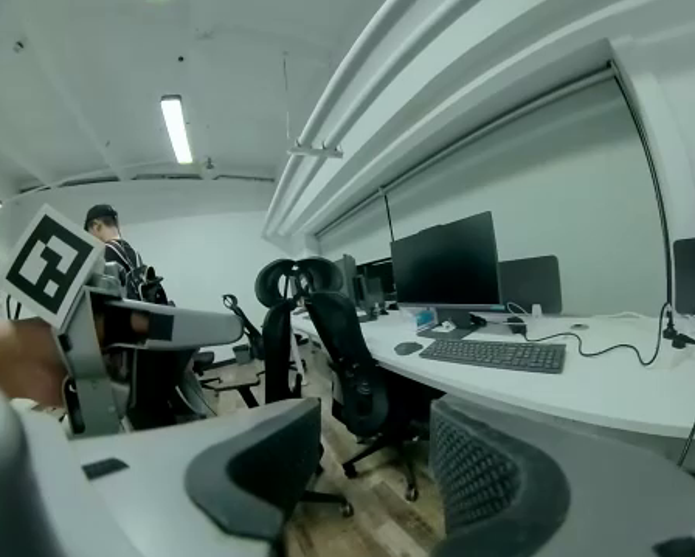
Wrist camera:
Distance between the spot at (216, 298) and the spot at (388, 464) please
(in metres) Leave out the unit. 3.644
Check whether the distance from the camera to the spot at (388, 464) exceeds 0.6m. Yes.
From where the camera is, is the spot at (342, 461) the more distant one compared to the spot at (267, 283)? Yes.
